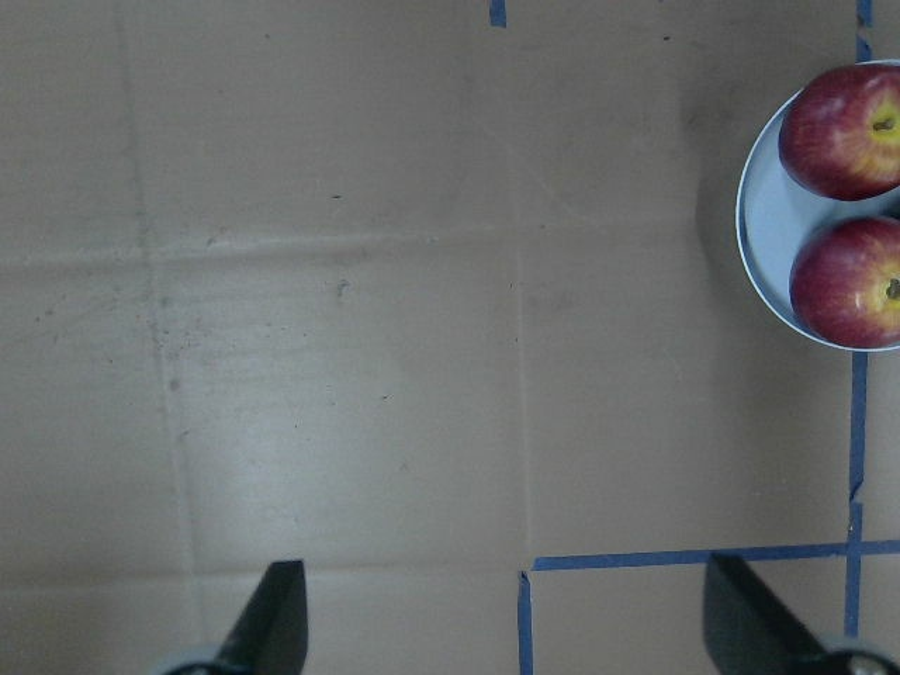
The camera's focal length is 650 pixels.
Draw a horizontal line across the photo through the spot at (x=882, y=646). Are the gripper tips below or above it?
Above
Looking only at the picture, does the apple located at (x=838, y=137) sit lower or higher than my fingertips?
Higher
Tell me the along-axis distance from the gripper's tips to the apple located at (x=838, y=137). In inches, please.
9 in
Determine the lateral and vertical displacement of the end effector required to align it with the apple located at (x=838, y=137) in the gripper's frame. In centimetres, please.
Right 20 cm and up 15 cm
